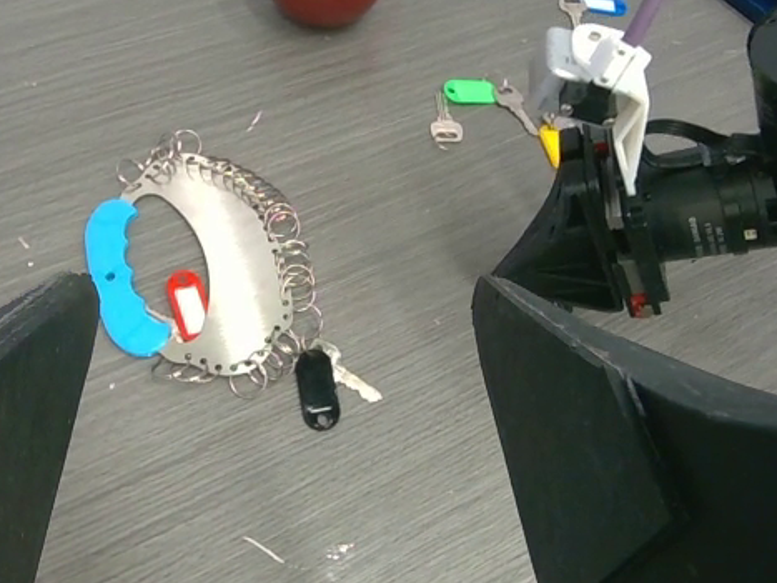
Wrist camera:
Drawing a vertical line through the red-tagged key at x=188, y=298, how many of the black-tagged key at x=315, y=370 and the red-tagged key at x=188, y=298 lie strictly to its left in the picture: one or none?
(1) one
(2) none
Answer: 2
Seen by the camera, which item is not farther right, the black-tagged key at x=315, y=370 or the red-tagged key at x=188, y=298?
(1) the black-tagged key
(2) the red-tagged key
Answer: 2
